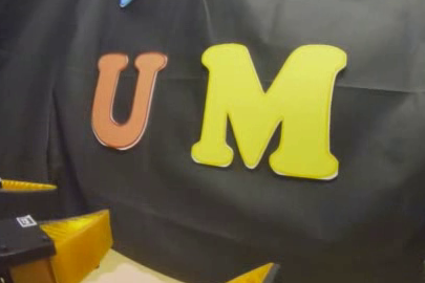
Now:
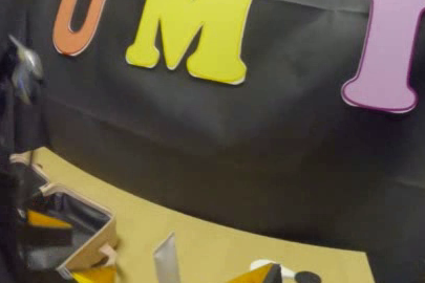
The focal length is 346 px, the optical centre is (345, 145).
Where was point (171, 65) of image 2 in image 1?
[250, 164]
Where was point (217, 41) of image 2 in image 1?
[301, 136]
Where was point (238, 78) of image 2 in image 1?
[331, 172]
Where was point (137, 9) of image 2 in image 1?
[197, 103]
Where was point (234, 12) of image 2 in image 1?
[315, 105]
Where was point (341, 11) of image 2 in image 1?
out of view
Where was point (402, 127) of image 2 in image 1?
out of view
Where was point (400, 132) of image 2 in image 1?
out of view
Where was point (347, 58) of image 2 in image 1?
out of view
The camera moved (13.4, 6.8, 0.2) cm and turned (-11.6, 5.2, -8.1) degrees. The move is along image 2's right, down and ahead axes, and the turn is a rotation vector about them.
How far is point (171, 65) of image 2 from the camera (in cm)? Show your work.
Match in image 1: (250, 164)
Lens distortion: too large to triangulate
Depth ~ 70.6 cm
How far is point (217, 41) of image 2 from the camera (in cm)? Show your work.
Match in image 1: (301, 136)
Lens distortion: too large to triangulate
Depth ~ 69.7 cm
